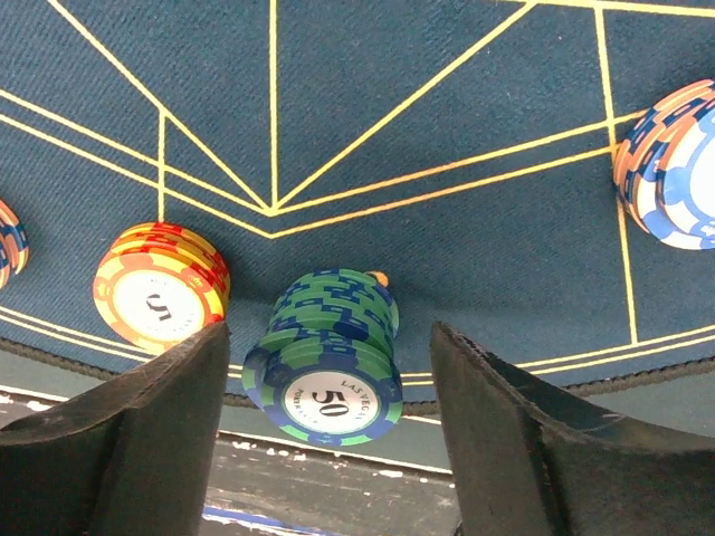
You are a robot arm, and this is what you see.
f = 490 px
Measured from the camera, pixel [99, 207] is 5.7 in away.
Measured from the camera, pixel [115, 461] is 2.9 in away.
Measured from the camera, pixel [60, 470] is 2.4 in away.
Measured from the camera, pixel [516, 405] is 3.3 in away.
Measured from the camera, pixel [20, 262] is 6.0 in away.
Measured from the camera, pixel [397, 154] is 5.2 in away.
